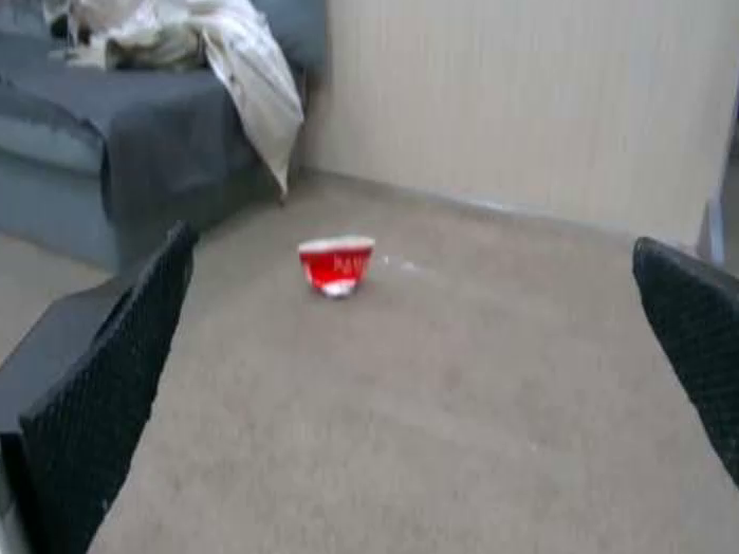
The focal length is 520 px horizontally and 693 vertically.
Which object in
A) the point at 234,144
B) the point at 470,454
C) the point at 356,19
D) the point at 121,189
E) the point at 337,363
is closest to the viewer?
the point at 470,454

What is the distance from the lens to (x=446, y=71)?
57.57 inches

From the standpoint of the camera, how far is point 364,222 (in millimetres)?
1377

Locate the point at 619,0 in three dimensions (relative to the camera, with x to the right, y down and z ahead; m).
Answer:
(0.612, -0.508, 1.245)

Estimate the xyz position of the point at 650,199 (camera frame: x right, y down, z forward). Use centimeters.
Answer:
(73.5, -15.1, 133.3)

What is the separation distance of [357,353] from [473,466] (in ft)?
0.92

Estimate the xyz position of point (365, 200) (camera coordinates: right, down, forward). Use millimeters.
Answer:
(-11, -166, 1511)

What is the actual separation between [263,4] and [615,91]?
3.151ft

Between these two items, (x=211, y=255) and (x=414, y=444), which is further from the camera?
(x=211, y=255)

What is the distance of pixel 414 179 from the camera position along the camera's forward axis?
158.9cm

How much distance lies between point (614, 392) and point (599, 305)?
265mm

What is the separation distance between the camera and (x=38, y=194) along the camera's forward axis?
3.819 ft

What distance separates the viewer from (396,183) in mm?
1618

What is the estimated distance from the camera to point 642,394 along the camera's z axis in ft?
2.74

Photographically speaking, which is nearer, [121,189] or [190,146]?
[121,189]

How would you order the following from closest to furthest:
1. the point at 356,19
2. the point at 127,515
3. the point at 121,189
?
the point at 127,515
the point at 121,189
the point at 356,19

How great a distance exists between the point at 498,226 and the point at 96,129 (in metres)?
0.96

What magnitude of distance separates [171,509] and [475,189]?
3.659 feet

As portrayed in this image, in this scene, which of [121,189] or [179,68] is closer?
[121,189]

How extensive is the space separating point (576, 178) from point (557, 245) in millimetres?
195

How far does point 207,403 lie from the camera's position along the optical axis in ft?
2.63

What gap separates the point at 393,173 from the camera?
1615 mm

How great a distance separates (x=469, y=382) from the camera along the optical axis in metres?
0.86
